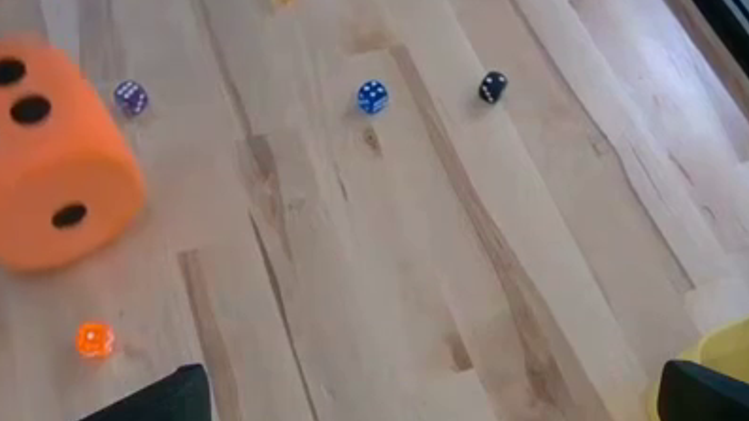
Pushing the orange-red die at (8, 134) from its left side in the image, would it travel toward the edge or the middle of the photo? Answer: the middle
Is the orange-red die at (8, 134)'s pixel x-coordinate greater than half the image width? Answer: no
